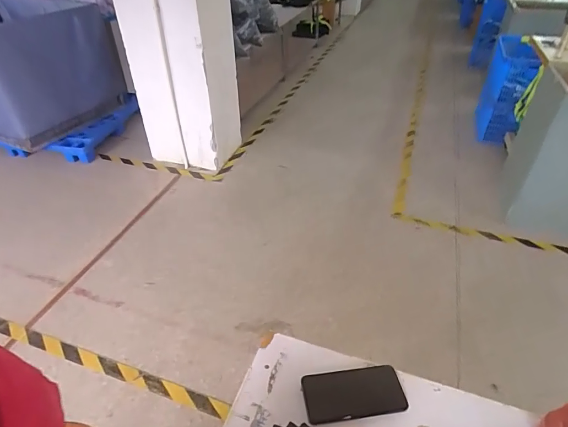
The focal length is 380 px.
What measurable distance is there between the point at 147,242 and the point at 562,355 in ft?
7.592

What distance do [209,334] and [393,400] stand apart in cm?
115.3

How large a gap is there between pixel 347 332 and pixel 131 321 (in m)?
0.963

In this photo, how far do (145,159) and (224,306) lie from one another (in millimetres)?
1519

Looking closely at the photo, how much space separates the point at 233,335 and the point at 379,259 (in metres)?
0.994

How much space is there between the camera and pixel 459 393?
639 mm

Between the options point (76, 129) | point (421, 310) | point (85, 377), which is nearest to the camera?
point (85, 377)

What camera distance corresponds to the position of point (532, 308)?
2.051 meters

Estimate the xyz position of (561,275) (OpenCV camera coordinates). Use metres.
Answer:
(1.471, 0.329, 2.027)

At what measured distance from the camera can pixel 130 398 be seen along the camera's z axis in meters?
1.413

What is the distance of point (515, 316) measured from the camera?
2080mm

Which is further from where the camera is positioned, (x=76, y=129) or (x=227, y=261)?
(x=76, y=129)

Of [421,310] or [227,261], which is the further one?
[227,261]

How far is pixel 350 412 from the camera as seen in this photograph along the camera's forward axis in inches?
23.99

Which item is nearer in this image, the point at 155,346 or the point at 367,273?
the point at 155,346

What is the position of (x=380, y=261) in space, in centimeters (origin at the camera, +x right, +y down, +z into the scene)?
(55.3, 27.7, 216.8)

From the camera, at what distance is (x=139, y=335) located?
163.9 centimetres

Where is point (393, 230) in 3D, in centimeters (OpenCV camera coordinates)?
(69.0, 11.1, 240.3)

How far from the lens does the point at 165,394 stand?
1.430 metres

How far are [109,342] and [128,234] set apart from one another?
2.543 feet

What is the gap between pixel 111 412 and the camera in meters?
1.380

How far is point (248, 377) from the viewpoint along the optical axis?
66.4 centimetres

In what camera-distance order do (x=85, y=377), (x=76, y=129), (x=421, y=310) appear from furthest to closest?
(x=76, y=129) > (x=421, y=310) > (x=85, y=377)
